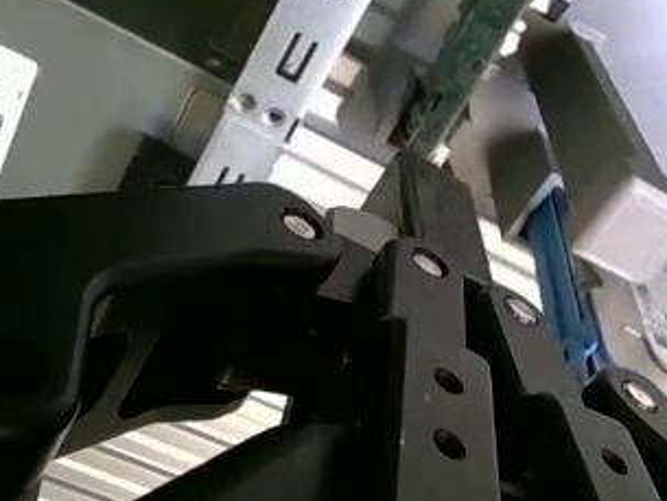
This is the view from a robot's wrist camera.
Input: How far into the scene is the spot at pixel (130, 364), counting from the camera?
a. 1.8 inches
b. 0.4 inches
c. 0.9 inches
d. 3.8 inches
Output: d.
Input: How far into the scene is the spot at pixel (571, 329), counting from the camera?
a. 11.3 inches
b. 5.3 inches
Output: a.
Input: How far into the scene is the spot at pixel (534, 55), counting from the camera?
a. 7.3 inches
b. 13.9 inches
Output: b.
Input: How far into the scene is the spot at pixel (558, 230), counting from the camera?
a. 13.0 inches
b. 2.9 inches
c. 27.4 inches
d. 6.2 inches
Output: a.
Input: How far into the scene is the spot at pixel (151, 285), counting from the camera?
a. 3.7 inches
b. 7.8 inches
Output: a.
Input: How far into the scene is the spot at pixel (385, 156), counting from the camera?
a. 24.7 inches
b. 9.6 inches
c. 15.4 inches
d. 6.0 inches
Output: c.
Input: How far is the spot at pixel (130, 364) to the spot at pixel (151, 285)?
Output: 0.4 inches.
